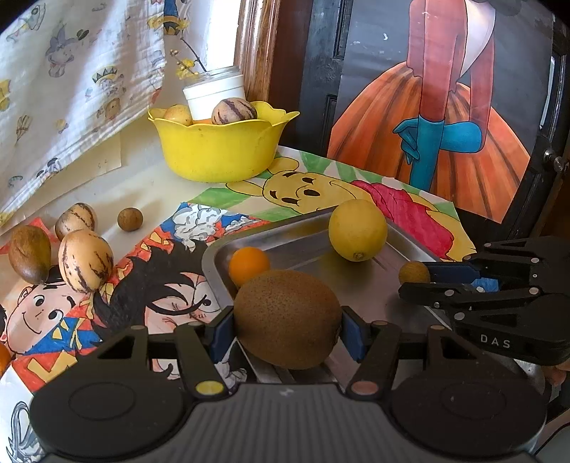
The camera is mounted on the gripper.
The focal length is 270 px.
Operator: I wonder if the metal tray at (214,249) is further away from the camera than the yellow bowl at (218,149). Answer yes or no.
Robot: No
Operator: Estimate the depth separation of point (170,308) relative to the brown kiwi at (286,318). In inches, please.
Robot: 2.4 inches
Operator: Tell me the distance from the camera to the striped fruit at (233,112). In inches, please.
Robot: 10.4 inches
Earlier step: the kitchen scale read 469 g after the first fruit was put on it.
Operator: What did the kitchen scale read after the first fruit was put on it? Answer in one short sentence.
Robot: The scale read 469 g.
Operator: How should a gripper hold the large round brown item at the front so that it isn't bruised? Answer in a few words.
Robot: Gently, from both sides
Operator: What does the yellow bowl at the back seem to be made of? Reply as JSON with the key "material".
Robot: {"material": "plastic"}
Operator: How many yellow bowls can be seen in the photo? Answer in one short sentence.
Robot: There is one yellow bowl.
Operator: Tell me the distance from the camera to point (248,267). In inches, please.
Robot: 7.8 inches
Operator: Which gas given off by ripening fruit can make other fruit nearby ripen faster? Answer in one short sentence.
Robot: Ethylene gas makes nearby fruit ripen faster.
